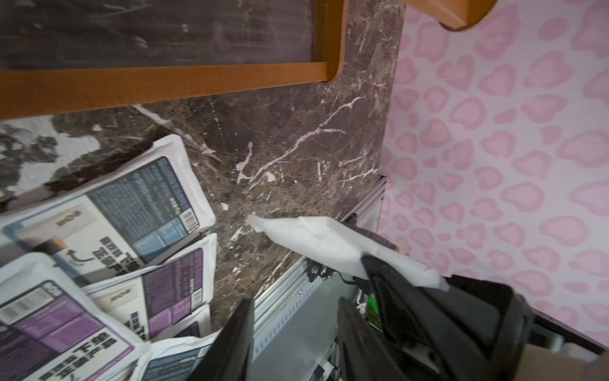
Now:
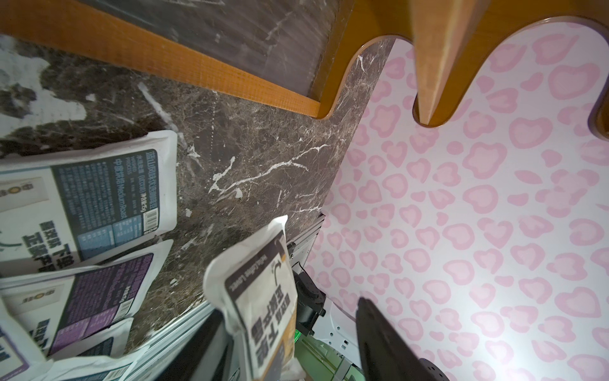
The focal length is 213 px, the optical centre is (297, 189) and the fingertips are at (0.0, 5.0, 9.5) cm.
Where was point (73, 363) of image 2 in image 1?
[168, 343]
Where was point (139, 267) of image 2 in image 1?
[193, 261]
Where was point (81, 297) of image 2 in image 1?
[154, 292]
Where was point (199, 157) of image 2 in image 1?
[214, 152]
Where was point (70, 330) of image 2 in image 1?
[158, 318]
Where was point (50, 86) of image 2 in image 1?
[62, 129]
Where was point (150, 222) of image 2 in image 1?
[189, 221]
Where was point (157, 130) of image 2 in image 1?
[161, 138]
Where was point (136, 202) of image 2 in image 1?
[168, 207]
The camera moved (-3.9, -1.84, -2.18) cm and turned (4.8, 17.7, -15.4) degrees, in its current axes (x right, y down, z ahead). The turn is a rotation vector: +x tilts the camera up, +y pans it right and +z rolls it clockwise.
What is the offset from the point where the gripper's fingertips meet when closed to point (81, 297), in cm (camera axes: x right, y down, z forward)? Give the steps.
Same point in image 1: (154, 292)
Lens distortion: small
With the camera's turn undone = (154, 292) rotated by (-4.8, -17.7, 15.4) degrees = (-23, 287)
Shift in x = -23 − 81 = -104 px
Pixels from centre = -23 − 297 = -320 px
Depth = (focal length × move right − pixels from centre × move ahead) ÷ shift = (213 × (-3.9) − (-320) × (-2.18)) ÷ (-104) = (-830.7 − 697.6) ÷ (-104) = -1528.3 ÷ (-104) = 14.7 cm
Right of the camera ≈ -15.0 cm
Down from the camera ≈ 7.0 cm
From the fingertips = (right, down, depth) − fingertips = (-15.0, 7.0, 14.7) − (0.0, 5.0, 9.5) = (-15.0, 2.0, 5.2) cm
Between the fingers? no
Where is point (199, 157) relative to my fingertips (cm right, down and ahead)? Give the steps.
Same point in image 1: (214, 152)
Lens distortion: small
With the camera's turn undone = (214, 152) rotated by (-4.8, -17.7, 15.4) degrees = (142, 131)
Shift in x = 142 − 199 = -57 px
Pixels from centre = 142 − 297 = -155 px
Depth = (focal length × move right − pixels from centre × move ahead) ÷ shift = (213 × (-3.9) − (-155) × (-2.18)) ÷ (-57) = (-830.7 − 337.9) ÷ (-57) = -1168.6 ÷ (-57) = 20.5 cm
Right of the camera ≈ -9.4 cm
Down from the camera ≈ -2.9 cm
From the fingertips = (right, down, depth) − fingertips = (-9.4, -2.9, 20.5) − (0.0, 5.0, 9.5) = (-9.4, -7.9, 11.0) cm
Between the fingers? no
